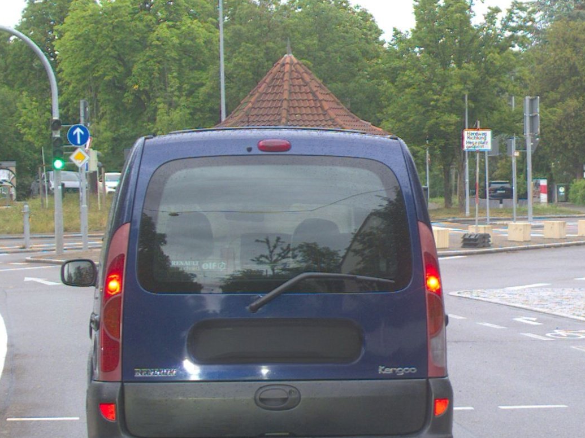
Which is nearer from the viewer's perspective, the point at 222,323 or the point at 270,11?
the point at 222,323

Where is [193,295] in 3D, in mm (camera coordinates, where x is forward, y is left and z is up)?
(7872, 400, -309)

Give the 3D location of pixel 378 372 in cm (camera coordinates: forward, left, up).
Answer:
(806, -36, -64)

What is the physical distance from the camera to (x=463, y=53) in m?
75.4

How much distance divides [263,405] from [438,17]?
224ft

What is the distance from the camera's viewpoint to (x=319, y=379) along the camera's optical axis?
8.02 metres

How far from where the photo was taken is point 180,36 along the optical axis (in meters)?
80.0

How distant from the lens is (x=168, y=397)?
26.3 ft

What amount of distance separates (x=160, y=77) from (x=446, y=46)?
1243 cm

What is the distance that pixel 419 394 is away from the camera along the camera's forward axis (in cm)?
814

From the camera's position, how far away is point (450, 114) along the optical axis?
7460cm

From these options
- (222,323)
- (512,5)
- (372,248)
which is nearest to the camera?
(222,323)

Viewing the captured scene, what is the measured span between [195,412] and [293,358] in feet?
1.52

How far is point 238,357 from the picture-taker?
804 centimetres

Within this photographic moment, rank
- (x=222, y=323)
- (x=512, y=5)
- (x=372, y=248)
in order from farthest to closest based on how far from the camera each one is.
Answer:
(x=512, y=5), (x=372, y=248), (x=222, y=323)

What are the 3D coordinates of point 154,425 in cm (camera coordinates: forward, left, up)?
(798, 56, -85)

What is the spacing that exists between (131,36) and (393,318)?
7278cm

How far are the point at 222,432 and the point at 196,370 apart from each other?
0.90 feet

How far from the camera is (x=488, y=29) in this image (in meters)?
75.7

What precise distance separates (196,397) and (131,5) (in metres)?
72.8

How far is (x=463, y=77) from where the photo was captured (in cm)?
7558

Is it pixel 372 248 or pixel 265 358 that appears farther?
pixel 372 248

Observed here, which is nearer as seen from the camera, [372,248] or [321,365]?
[321,365]
